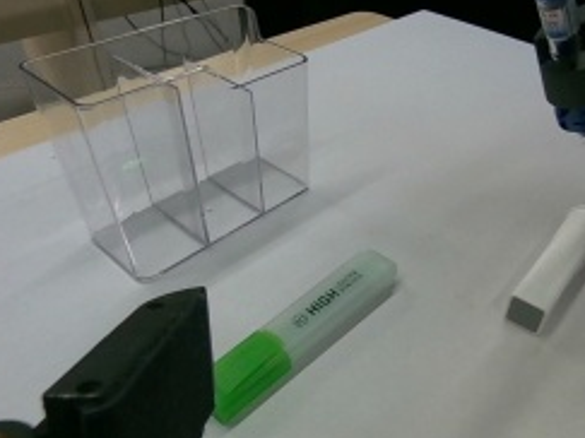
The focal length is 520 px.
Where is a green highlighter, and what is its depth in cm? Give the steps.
Location: (282, 345)
Edge pixels: (282, 313), (317, 355)
Size in pixels = √((317 - 282)² + (355 - 313)²) = 55 px
Physical size ≈ 2.6 cm
Depth = focal length · physical size / size in pixels = 520 · 2.6 / 55 = 24.6 cm
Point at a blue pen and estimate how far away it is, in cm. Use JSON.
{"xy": [574, 116], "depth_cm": 22.1}
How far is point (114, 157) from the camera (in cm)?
23.1
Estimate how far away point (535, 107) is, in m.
0.450
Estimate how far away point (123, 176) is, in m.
0.239
